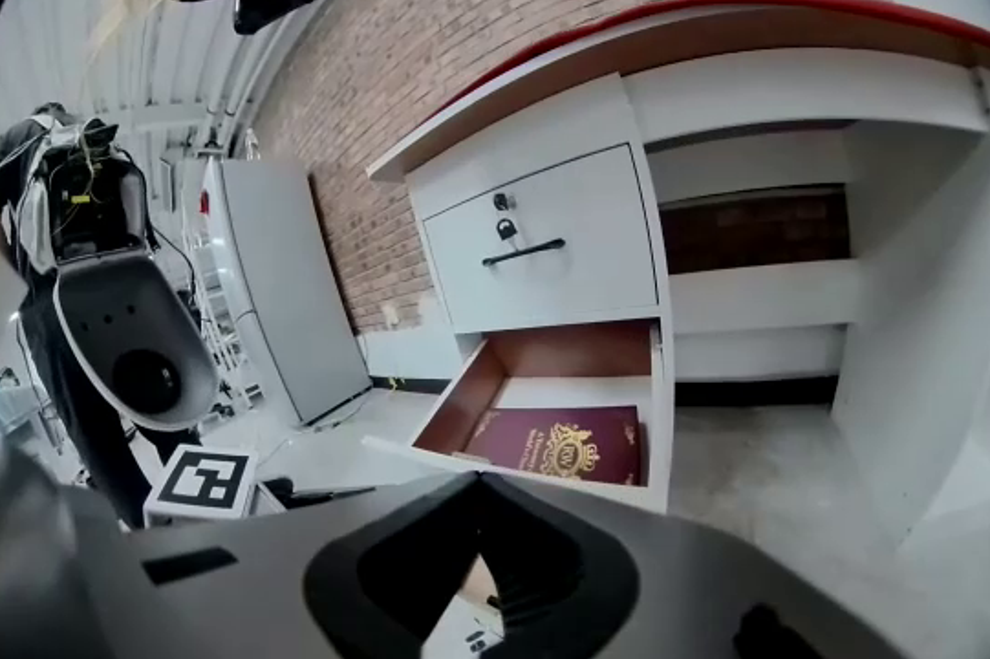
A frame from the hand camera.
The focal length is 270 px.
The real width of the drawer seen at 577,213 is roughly 17.8 centimetres.
